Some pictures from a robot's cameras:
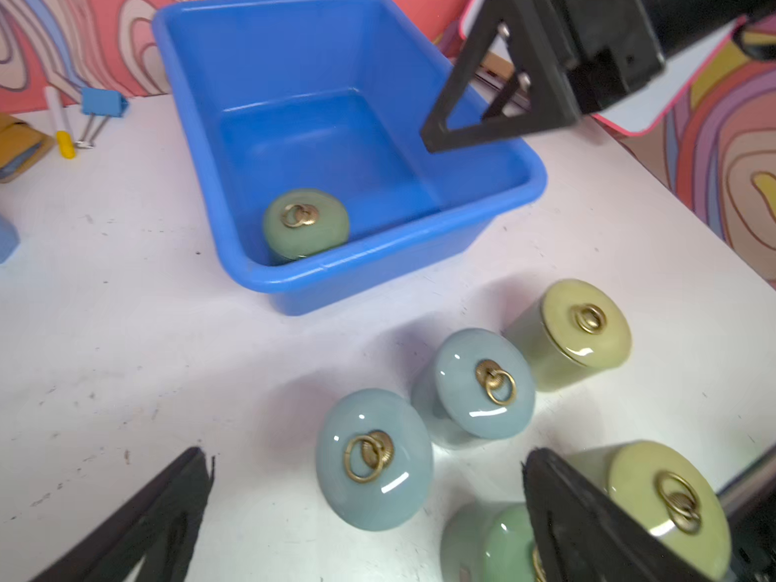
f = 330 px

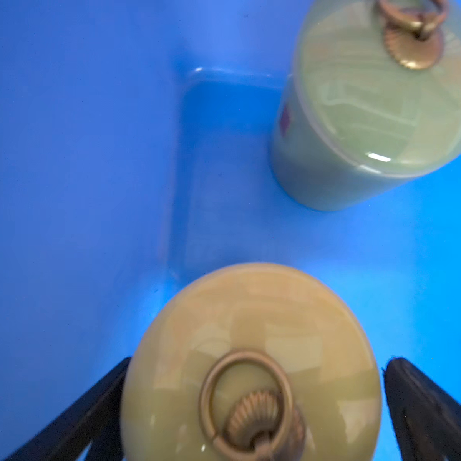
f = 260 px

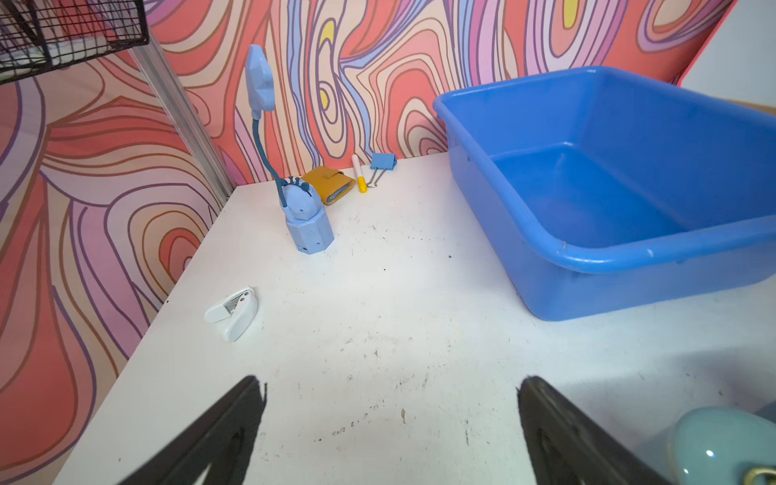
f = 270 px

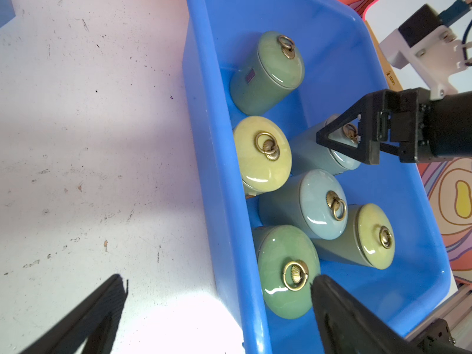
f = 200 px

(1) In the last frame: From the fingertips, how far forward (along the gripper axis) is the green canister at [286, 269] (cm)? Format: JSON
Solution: {"estimate_cm": 6.7}
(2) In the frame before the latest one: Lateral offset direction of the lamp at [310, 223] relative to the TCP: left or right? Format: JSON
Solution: {"estimate": "left"}
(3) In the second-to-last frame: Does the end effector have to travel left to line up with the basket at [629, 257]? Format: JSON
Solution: {"estimate": false}
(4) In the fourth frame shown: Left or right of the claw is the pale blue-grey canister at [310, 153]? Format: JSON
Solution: {"estimate": "right"}
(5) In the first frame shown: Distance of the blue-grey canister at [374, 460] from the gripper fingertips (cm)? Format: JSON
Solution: {"estimate_cm": 12.7}
